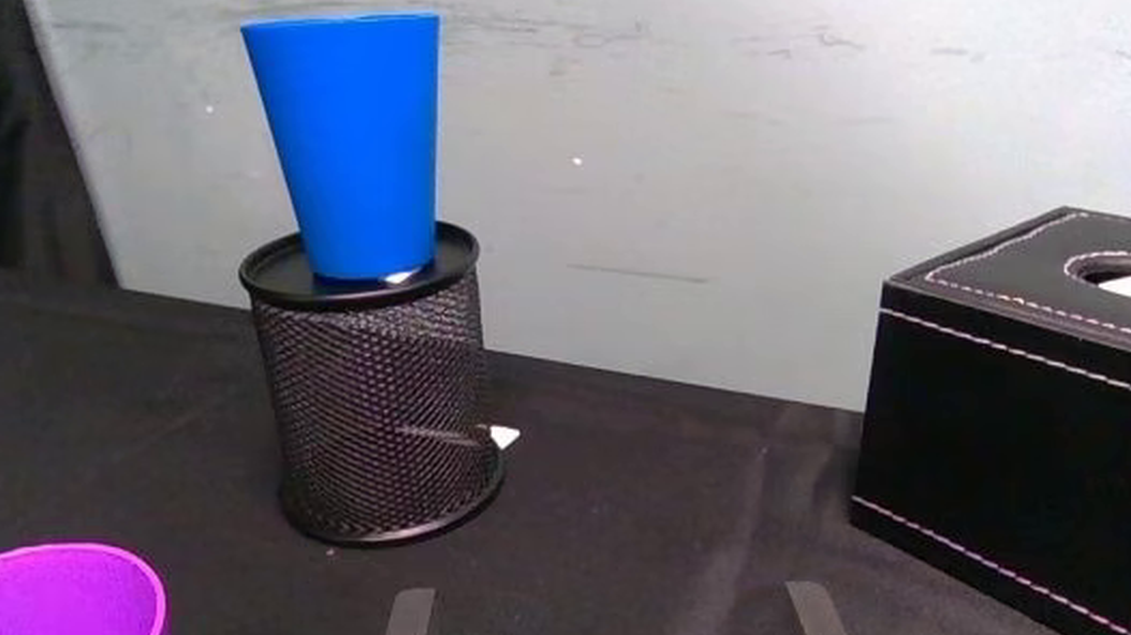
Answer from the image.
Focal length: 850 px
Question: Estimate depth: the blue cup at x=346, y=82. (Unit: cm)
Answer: I'd say 25.2 cm.

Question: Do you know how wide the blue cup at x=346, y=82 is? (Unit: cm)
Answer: Looks like 5.0 cm.

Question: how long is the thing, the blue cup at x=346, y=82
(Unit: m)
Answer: Somewhere around 0.083 m.

